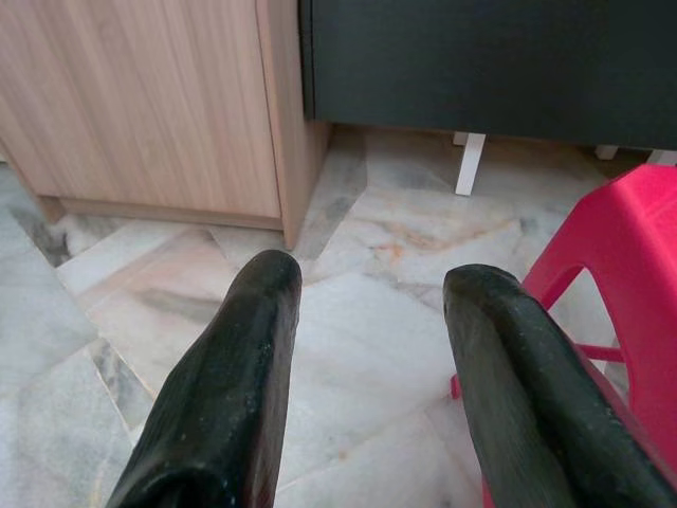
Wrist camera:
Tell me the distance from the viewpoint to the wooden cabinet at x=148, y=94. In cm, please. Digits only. 70.7
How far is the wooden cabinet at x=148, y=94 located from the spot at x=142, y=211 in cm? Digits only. 29.7
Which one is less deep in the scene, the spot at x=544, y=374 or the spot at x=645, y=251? spot at x=544, y=374
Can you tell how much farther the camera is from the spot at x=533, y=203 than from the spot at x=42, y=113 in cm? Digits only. 28.2
